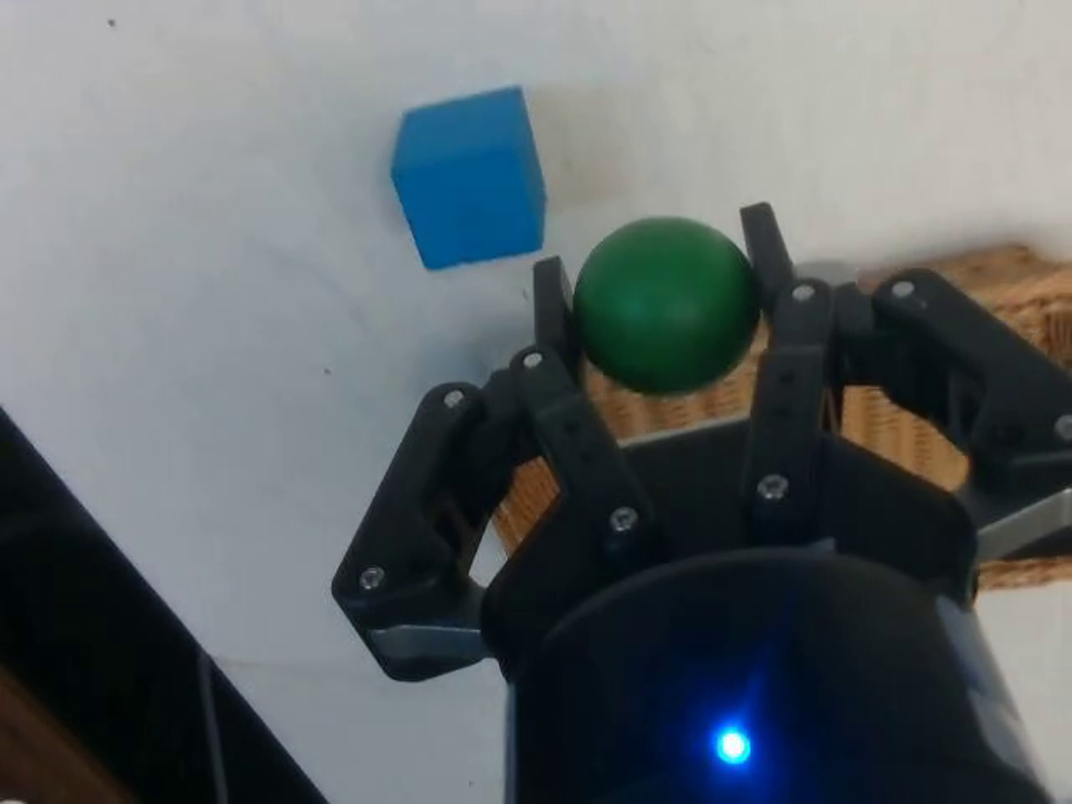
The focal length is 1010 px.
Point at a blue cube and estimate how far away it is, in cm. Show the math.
Location: (469, 175)
Edge pixels: (450, 101), (485, 260)
Size in the image = sqrt((485 - 450)**2 + (260 - 101)**2) = 163 px
Actual size ~ 6.6 cm
Distance from the camera = focal length * actual size / size in the image = 1010 * 6.6 / 163 = 40.9 cm
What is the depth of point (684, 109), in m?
0.415
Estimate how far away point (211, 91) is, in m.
0.419
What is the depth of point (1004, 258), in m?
0.439
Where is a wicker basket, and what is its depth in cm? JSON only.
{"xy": [990, 283], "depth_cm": 41.0}
